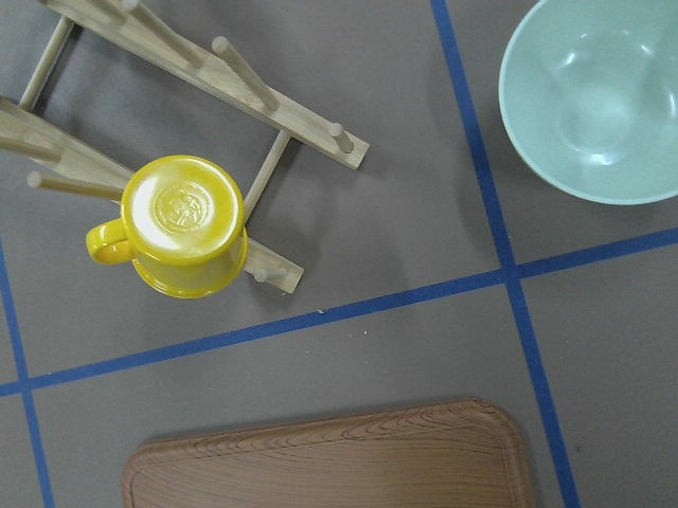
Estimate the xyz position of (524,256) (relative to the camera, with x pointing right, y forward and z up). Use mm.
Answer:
(127, 337, 0)

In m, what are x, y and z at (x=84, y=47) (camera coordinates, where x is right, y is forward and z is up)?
(-0.210, 0.403, 0.172)

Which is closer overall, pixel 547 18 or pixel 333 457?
pixel 547 18

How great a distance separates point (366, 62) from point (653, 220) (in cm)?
22.3

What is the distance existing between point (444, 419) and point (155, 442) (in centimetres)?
22.2

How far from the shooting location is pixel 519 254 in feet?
1.107

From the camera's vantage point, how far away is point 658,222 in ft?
1.049

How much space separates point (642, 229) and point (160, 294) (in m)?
0.350

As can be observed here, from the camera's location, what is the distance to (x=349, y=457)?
0.345 meters

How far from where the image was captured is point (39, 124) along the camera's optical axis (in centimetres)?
39.2

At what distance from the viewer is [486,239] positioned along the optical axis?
1.121 feet

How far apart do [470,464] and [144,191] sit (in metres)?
0.269

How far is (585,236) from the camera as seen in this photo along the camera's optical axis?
329mm

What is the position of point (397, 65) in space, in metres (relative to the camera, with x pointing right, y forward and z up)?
(0.042, 0.354, 0.138)

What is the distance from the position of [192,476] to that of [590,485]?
0.281 meters

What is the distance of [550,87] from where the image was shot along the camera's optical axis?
0.317m

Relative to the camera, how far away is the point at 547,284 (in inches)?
13.15

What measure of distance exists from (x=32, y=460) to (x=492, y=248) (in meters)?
0.410

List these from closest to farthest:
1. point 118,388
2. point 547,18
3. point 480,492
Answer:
1. point 547,18
2. point 480,492
3. point 118,388

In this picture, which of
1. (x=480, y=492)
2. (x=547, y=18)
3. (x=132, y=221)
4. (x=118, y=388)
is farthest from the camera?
(x=118, y=388)

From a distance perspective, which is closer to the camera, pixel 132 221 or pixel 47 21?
pixel 132 221

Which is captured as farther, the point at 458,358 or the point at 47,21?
the point at 47,21

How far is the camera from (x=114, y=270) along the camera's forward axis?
0.396 m
